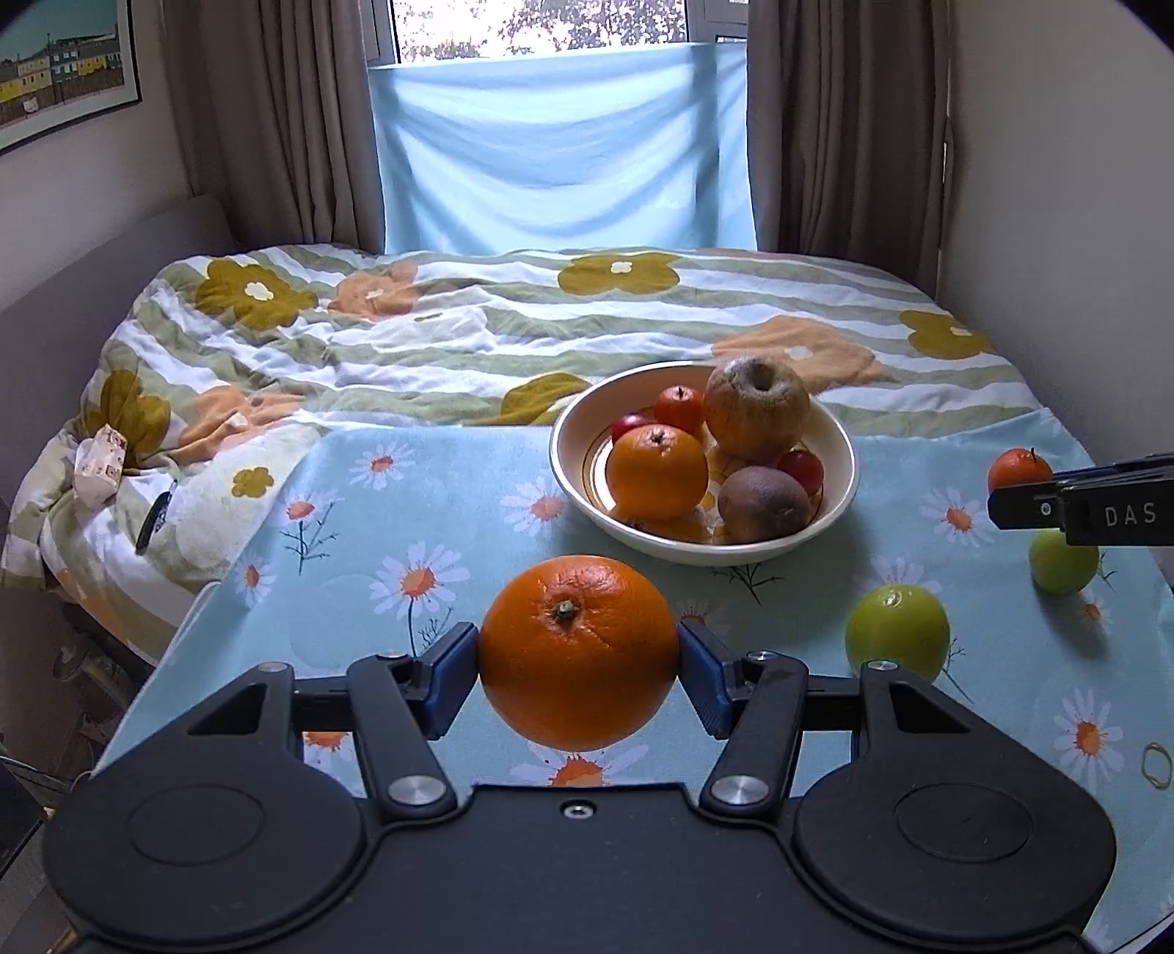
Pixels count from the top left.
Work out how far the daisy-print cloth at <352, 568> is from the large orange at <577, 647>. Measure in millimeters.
250 mm.
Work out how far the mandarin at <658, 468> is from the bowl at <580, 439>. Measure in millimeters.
92 mm.
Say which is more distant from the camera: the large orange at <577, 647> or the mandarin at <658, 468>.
The mandarin.
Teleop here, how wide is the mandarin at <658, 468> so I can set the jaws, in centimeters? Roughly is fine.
6 cm.
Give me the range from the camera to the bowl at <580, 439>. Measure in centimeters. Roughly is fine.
38 cm.
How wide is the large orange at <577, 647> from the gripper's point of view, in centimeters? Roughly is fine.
5 cm.
